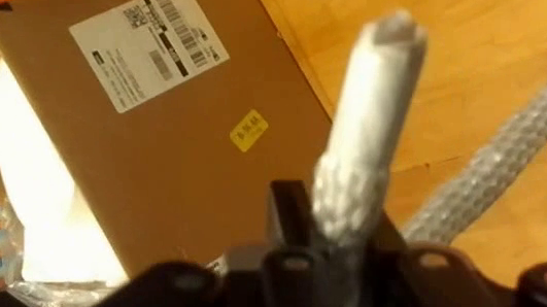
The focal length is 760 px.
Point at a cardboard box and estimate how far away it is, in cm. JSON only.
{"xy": [178, 141], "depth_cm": 76.4}
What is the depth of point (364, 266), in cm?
14.6
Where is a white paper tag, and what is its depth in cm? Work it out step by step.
Position in the image: (151, 43)
Edge pixels: (128, 1), (171, 87)
Apparent size = √((171 − 128)² + (87 − 1)²) = 96 px
Physical size ≈ 10.2 cm
Distance = focal length × physical size / apparent size = 760 × 10.2 / 96 = 80.7 cm
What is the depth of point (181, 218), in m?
0.74
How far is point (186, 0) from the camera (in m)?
0.82
